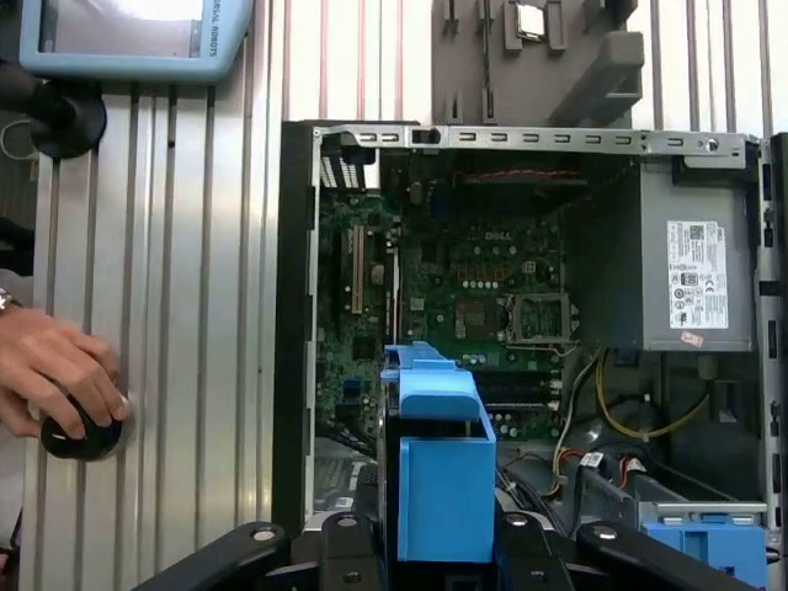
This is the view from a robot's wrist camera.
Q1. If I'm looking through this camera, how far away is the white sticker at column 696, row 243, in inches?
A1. Approximately 13.8 inches.

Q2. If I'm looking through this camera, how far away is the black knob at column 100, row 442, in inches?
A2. Approximately 18.0 inches.

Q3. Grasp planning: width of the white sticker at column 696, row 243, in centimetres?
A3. Approximately 4.1 centimetres.

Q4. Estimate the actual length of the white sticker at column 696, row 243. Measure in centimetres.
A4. Approximately 7.7 centimetres.

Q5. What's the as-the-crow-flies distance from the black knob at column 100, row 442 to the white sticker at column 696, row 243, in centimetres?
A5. Approximately 53.6 centimetres.

